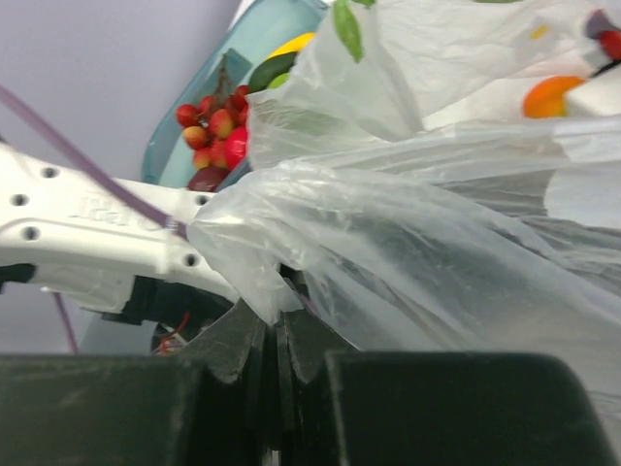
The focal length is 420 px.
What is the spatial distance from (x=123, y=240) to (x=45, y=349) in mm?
710

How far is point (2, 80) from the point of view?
2.014ft

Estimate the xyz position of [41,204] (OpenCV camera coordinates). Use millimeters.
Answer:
(-146, -16, 217)

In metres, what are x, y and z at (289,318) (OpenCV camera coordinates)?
(-0.005, 0.021, 0.101)

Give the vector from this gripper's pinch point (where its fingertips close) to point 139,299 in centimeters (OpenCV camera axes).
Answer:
(-20.3, 6.6, 37.0)

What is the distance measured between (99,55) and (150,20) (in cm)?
11.9

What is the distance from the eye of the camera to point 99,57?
2.313ft

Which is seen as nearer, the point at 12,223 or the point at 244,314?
the point at 244,314

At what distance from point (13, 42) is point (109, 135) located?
0.200 m

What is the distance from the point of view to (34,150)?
0.672 metres

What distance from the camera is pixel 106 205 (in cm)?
23.1

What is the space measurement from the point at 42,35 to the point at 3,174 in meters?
0.571

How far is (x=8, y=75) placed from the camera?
2.024 ft

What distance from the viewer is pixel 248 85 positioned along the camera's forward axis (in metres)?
0.615

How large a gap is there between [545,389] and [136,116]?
85.4 centimetres

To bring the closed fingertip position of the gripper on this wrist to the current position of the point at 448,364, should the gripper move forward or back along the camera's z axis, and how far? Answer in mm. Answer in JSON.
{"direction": "back", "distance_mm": 115}

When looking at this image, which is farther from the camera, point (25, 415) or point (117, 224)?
point (117, 224)

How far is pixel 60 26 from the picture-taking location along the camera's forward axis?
2.137ft

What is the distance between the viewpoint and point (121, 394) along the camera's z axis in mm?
30

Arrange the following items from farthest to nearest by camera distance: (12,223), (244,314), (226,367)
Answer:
(12,223) → (244,314) → (226,367)

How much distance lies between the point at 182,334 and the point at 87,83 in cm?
46.8

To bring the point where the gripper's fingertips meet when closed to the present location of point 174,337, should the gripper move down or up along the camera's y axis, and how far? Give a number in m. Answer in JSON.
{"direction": "down", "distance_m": 0.133}

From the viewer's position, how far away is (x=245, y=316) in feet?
0.334

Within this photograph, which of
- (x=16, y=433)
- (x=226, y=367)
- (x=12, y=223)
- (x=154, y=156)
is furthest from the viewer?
(x=154, y=156)

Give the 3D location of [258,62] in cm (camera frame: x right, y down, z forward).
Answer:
(-8.3, -26.9, 66.0)

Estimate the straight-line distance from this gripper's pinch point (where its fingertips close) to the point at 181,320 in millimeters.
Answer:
482

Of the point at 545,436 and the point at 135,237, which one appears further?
the point at 135,237
